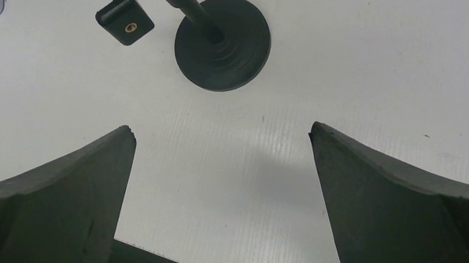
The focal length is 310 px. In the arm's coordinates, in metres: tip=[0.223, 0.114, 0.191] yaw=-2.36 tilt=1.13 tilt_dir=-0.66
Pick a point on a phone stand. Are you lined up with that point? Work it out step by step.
Phone stand: at (223, 39)
Where the gripper would land if it went straight down: (270, 148)
Error right in the image ≈ -0.045 m
Error up in the image ≈ 0.118 m
Image right, in the arm's axes = (cos(yaw), sin(yaw)) = (cos(-2.36), sin(-2.36)) = (-0.710, -0.704)
Image up, in the arm's axes = (-sin(yaw), cos(yaw)) = (0.704, -0.710)
Move = error right × image right + error up × image up = -0.045 × (-0.710, -0.704) + 0.118 × (0.704, -0.710) = (0.115, -0.052) m
New position = tip + move = (0.223, 0.114) + (0.115, -0.052) = (0.338, 0.062) m
Distance to move = √(0.115² + (-0.052)²) = 0.126 m
Lined up (within 0.02 m)? 0.126 ≥ 0.02, so no
